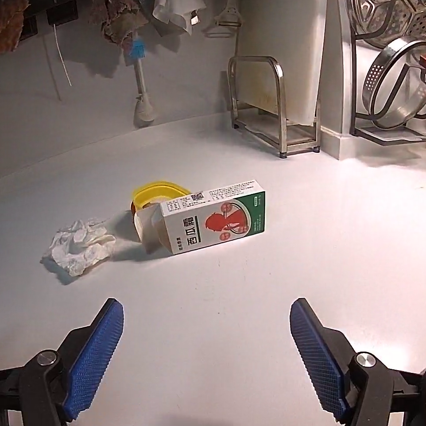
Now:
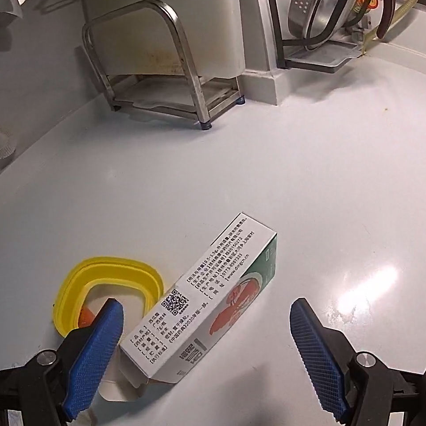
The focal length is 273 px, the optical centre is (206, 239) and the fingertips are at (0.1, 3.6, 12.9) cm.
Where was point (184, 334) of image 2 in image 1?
[191, 207]
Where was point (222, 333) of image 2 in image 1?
[215, 240]
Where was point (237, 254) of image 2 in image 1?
[239, 190]
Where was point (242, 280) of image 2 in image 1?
[233, 202]
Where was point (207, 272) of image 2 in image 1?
[220, 192]
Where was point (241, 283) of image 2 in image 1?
[233, 204]
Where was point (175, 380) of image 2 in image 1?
[174, 249]
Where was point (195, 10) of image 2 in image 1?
[294, 72]
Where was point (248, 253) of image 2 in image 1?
[244, 191]
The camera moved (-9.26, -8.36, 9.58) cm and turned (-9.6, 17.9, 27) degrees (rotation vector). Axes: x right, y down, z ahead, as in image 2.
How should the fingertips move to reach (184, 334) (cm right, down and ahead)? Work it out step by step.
Same point in image 1: (191, 207)
Lens distortion: small
With the camera's turn undone = (191, 207) rotated by (9.6, -17.9, -27) degrees = (76, 189)
Shift in y = 189 - 334 = -145 px
Pixels from centre = 189 - 239 = -50 px
Depth = (focal length * move down - pixels from centre * move ahead) / shift = (273 * (-8.36) - (-50) * 9.58) / (-145) = (-2282.28 - (-479)) / (-145) = -1803.28 / (-145) = 12.4 cm
Right of the camera ~ -1.1 cm
Down from the camera ~ 4.5 cm
Offset = (right, down, depth) - fingertips = (-1.1, 4.5, 12.4) - (0.1, 3.6, 12.9) = (-1.2, 0.9, -0.5) cm
Between the fingers? yes
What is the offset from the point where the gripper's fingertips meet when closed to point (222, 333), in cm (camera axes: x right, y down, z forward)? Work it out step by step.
Same point in image 1: (215, 240)
Lens distortion: small
With the camera's turn undone = (215, 240) rotated by (9.6, -17.9, -27) degrees = (119, 211)
Shift in y = 211 - 333 = -122 px
Pixels from centre = 211 - 239 = -28 px
Depth = (focal length * move down - pixels from centre * move ahead) / shift = (273 * (-8.36) - (-28) * 9.58) / (-122) = (-2282.28 - (-268.24)) / (-122) = -2014.04 / (-122) = 16.5 cm
Right of the camera ~ 1.0 cm
Down from the camera ~ 5.9 cm
Offset = (right, down, depth) - fingertips = (1.0, 5.9, 16.5) - (0.1, 3.6, 12.9) = (0.9, 2.3, 3.6) cm
Between the fingers? no
